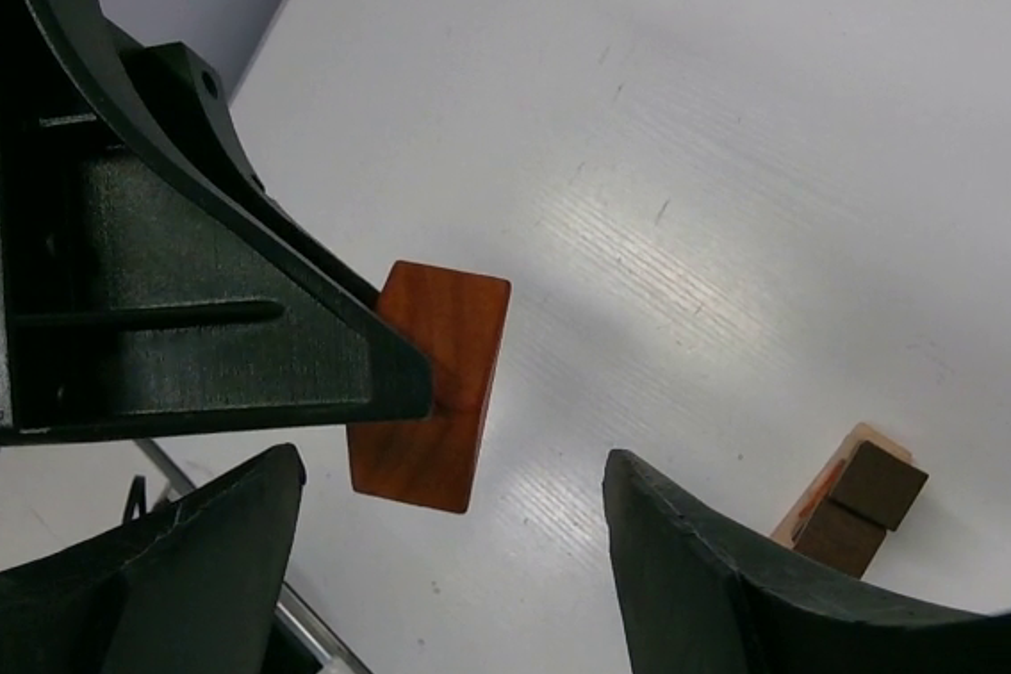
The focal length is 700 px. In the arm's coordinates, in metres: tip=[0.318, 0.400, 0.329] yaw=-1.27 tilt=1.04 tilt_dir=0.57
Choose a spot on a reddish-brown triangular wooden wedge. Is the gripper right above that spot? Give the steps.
Reddish-brown triangular wooden wedge: at (462, 346)
Going straight down, the gripper lands at: (475, 464)
Gap right in the image ≈ -0.001 m
Gap up in the image ≈ 0.027 m
Image right, in the arm's axes = (cos(yaw), sin(yaw)) = (cos(-1.27), sin(-1.27)) = (0.296, -0.955)
Image up, in the arm's axes = (-sin(yaw), cos(yaw)) = (0.955, 0.296)
Move = gap right * image right + gap up * image up = -0.001 * (0.296, -0.955) + 0.027 * (0.955, 0.296) = (0.025, 0.009) m
Target = tip + move = (0.318, 0.400) + (0.025, 0.009) = (0.343, 0.409) m
Length of the move = sqrt(0.025^2 + 0.009^2) = 0.027 m
Lined up (within 0.02 m)? 0.027 >= 0.02, so no
